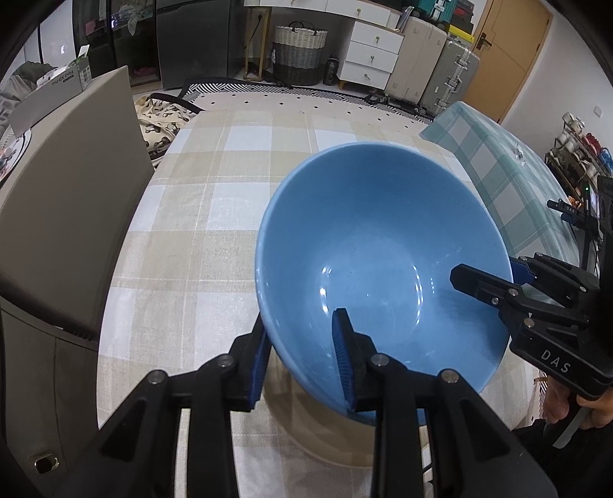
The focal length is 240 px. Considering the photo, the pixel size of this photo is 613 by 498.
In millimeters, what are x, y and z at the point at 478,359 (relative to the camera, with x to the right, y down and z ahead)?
(116, 70, 113)

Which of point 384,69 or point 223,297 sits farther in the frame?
point 384,69

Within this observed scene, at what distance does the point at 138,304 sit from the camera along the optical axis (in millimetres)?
193

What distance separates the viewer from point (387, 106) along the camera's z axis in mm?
1366

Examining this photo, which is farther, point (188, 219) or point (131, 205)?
point (131, 205)

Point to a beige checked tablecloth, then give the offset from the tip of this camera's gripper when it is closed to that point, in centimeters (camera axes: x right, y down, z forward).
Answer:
(230, 191), offset (-9.4, -11.4, 15.1)

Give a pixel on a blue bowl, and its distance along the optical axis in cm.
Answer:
[382, 237], 18.6 cm

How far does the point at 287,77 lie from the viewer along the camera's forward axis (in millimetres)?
1265

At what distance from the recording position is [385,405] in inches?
2.18

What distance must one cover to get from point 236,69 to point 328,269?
5.865 ft

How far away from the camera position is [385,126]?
1173mm

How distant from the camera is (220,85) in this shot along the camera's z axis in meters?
1.17

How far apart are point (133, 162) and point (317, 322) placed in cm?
51.8

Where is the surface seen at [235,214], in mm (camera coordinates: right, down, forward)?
(-81, -47, 266)

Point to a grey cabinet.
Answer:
[69, 191]

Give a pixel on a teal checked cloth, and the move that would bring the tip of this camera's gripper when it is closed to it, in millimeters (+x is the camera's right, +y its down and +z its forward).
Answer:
(499,172), offset (478, -235, 272)

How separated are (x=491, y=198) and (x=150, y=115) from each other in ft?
4.14

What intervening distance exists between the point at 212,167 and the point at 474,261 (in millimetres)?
328

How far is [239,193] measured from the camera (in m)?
0.28

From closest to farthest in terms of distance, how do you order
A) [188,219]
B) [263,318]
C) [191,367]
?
[263,318] → [191,367] → [188,219]

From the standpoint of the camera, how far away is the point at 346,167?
0.15 metres

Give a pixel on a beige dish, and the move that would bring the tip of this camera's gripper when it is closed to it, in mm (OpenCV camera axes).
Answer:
(307, 433), offset (3, 103, 11)
